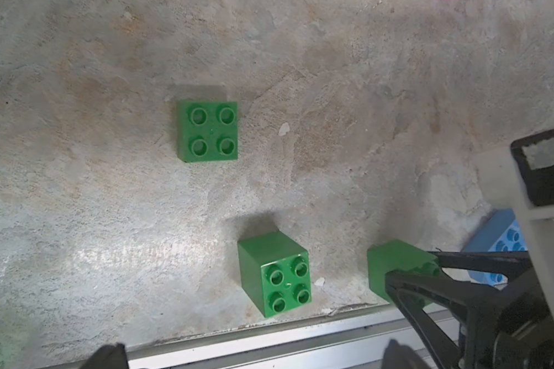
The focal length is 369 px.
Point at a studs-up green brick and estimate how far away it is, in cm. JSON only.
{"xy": [207, 130], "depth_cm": 20.6}
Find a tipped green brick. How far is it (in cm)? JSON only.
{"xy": [275, 280], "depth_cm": 21.3}
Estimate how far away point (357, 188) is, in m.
0.272
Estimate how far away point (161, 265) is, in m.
0.224
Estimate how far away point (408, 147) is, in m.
0.287
